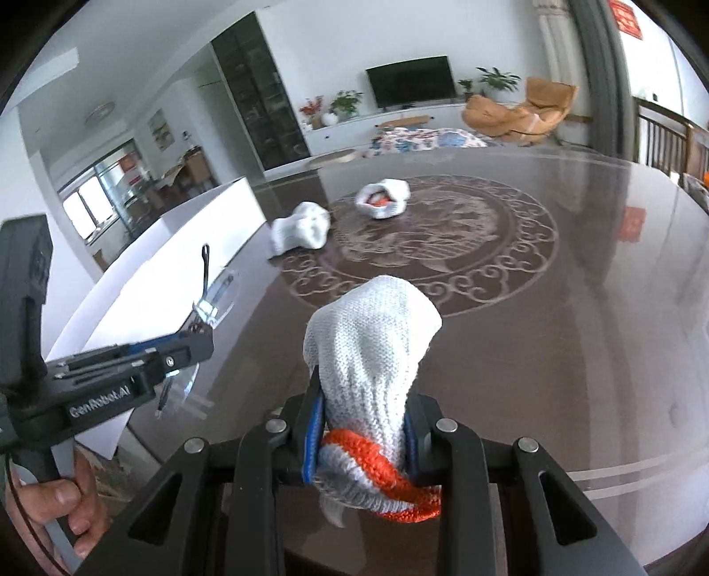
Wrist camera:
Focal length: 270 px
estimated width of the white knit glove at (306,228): 7.6 cm
